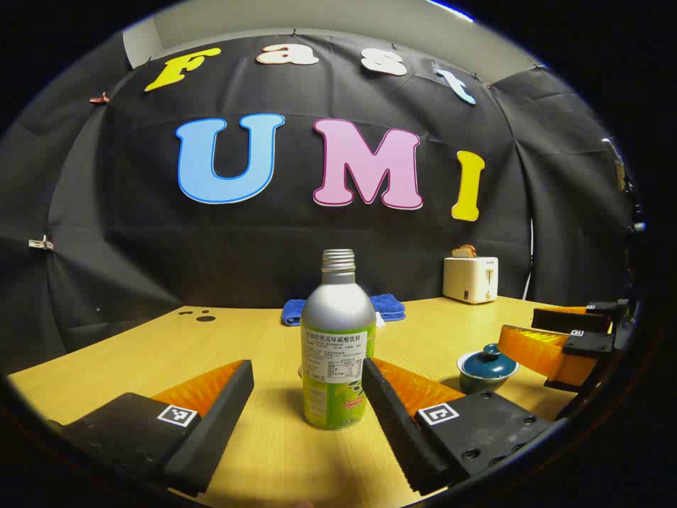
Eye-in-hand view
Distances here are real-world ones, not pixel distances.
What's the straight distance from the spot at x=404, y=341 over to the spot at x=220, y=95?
About 894 mm

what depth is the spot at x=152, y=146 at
About 427 mm

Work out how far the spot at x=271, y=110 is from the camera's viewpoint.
About 504 mm

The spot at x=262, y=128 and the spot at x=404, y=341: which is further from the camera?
The spot at x=262, y=128

